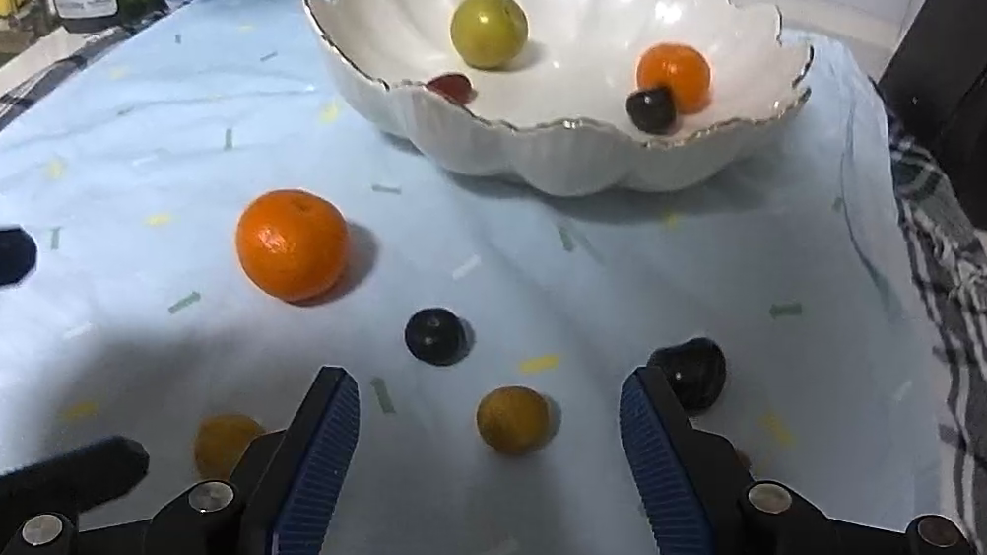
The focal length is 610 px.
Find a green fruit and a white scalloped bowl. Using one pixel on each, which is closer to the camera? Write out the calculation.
Green fruit: pixel (489, 28), depth ≈ 35.0 cm
White scalloped bowl: pixel (570, 63), depth ≈ 39.1 cm
Depths: 35.0 < 39.1
Closer: green fruit
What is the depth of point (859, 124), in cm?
34.2
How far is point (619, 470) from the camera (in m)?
0.183
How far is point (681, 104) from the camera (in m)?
0.338
